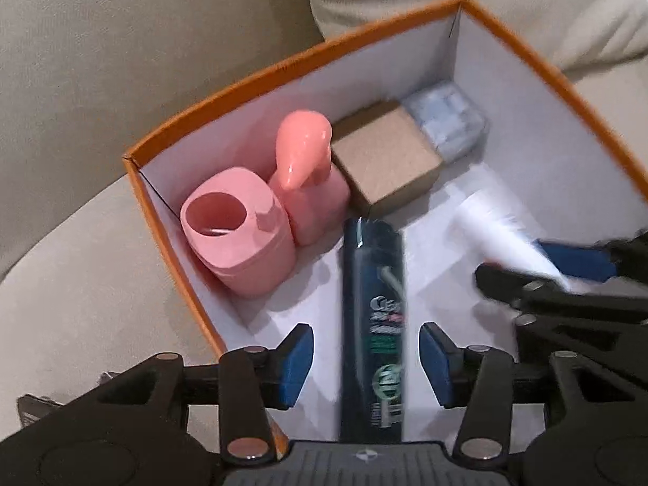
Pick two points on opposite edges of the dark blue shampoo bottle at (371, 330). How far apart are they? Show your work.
Physical size ≈ 3.3 cm
Edges: (342, 330), (404, 331)
Size in pixels = √((404 - 342)² + (331 - 330)²) = 62 px
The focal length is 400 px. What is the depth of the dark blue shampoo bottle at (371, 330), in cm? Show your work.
Distance = focal length · physical size / size in pixels = 400 · 3.3 / 62 = 21.3 cm
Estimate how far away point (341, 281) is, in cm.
24.6
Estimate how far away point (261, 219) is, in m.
0.192
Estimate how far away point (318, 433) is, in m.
0.213
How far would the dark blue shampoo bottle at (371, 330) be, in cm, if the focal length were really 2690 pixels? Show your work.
Distance = focal length · physical size / size in pixels = 2690 · 3.3 / 62 = 143.2 cm
